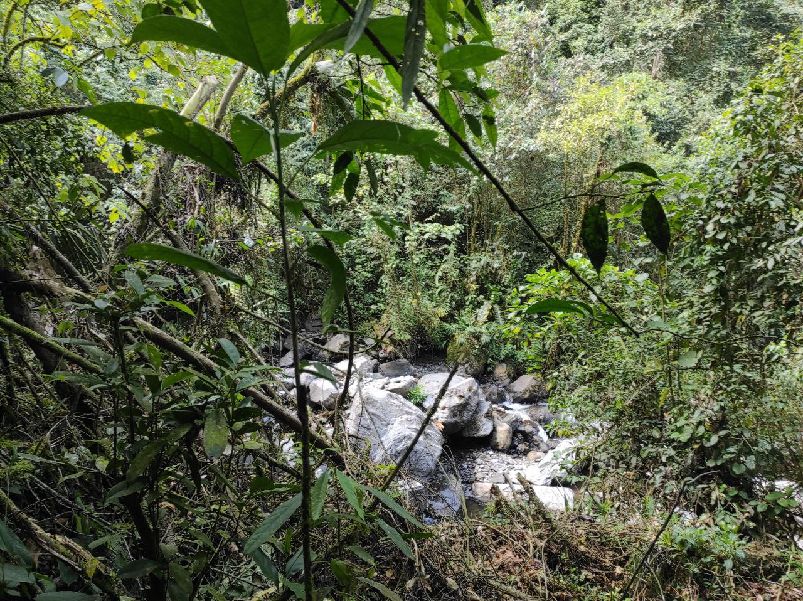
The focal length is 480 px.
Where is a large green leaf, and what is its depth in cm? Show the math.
Position in the image: (168, 132)
Edges: (88, 106), (234, 158)
Span in the image = sqrt((234 - 88)**2 + (158 - 106)**2) = 155 px
Actual span ~ 17.5 cm
Depth = focal length * actual span / span in the image = 480 * 17.5 / 155 = 54.2 cm
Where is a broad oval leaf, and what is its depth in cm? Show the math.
Position in the image: (392, 142)
Edges: (331, 135), (472, 167)
Span in the image = sqrt((472 - 331)**2 + (167 - 135)**2) = 145 px
Actual span ~ 16.5 cm
Depth = focal length * actual span / span in the image = 480 * 16.5 / 145 = 54.6 cm
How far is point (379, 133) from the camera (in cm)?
54.6
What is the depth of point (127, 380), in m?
0.689
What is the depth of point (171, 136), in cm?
54.3
